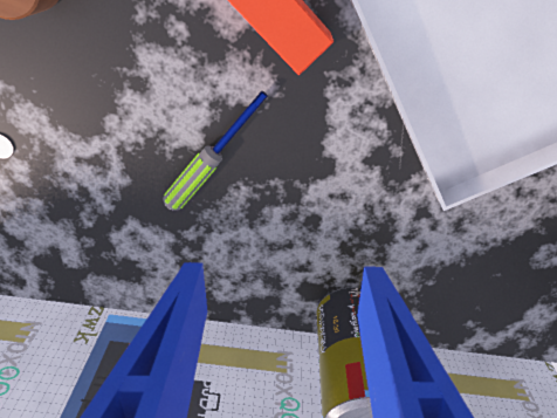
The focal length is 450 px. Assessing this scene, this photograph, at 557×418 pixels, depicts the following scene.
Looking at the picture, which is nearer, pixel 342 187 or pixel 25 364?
pixel 342 187

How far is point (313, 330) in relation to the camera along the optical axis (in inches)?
17.56

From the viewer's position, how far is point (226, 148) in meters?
0.343

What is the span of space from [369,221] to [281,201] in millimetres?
76

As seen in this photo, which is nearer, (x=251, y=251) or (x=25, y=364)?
(x=251, y=251)

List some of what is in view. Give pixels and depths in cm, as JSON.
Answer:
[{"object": "can", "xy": [342, 357], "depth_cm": 34.8}, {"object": "screwdriver", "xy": [206, 162], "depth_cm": 33.2}, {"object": "block", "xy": [287, 27], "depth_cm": 26.6}]

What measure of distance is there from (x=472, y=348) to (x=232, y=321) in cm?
24.5

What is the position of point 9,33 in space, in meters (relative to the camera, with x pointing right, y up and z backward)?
(-0.180, 0.117, -0.303)

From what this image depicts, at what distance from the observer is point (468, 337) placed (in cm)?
44.6

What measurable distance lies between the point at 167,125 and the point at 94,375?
43.6 centimetres

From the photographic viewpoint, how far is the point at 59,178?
0.362 m

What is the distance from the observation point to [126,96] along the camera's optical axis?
0.324 m

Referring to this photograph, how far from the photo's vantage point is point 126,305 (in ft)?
1.424

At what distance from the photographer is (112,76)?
31.6cm

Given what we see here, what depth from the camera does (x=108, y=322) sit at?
0.693 metres

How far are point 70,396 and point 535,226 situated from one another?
57.5cm

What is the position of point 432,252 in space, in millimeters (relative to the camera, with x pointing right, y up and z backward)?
(135, -38, -390)

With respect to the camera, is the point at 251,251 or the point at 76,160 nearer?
the point at 76,160
